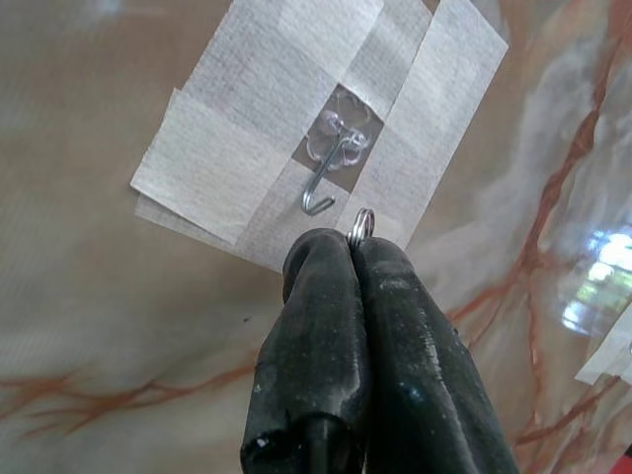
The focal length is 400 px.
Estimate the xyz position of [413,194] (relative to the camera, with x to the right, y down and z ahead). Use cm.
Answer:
(3.8, -1.3, 14.5)

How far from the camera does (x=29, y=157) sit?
90mm

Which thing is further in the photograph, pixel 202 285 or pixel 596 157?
pixel 596 157

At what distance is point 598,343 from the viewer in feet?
0.870

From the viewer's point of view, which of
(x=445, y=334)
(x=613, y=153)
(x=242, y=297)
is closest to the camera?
(x=445, y=334)

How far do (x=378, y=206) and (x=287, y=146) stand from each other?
0.140 feet

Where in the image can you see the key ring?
(361,224)

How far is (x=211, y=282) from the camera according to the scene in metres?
0.124

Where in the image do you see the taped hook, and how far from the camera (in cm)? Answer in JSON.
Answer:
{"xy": [318, 179], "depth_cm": 12.6}

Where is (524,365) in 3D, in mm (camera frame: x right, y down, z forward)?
(126, 81, 229)

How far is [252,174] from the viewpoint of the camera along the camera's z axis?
11.5 centimetres

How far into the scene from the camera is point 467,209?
16.3 cm

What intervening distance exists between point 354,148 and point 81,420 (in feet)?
0.401

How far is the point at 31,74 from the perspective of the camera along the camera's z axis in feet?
0.278

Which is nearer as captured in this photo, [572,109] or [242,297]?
[242,297]

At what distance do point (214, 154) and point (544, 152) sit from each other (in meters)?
0.144

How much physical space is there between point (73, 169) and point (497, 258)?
0.564 ft

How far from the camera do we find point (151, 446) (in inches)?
5.60

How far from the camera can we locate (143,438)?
13.9cm
